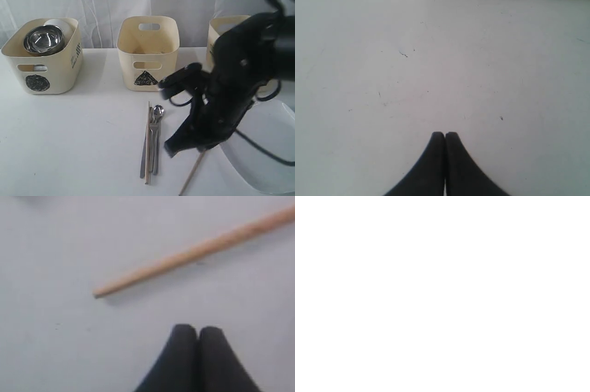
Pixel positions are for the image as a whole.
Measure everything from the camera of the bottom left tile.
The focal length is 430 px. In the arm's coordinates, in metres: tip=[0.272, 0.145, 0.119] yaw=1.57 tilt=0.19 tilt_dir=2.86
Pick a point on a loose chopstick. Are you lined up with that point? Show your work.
Loose chopstick: pixel (261, 228)
Where the gripper would land: (187, 284)
Gap right in the image ≈ 0.039 m
Gap up in the image ≈ 0.031 m
Image right, in the arm's axes = (cos(yaw), sin(yaw)) = (cos(1.57), sin(1.57)) = (0.001, 1.000)
Image up, in the arm's axes = (-sin(yaw), cos(yaw)) = (-1.000, 0.001)
Move = gap right × image right + gap up × image up = 0.039 × (0.001, 1.000) + 0.031 × (-1.000, 0.001) = (-0.031, 0.039) m
Goal = tip + move = (0.272, 0.145) + (-0.031, 0.039) = (0.241, 0.184) m
Length of the move = √((-0.031)² + 0.039²) = 0.050 m
Lined up (within 0.02 m)? 0.050 ≥ 0.02, so no
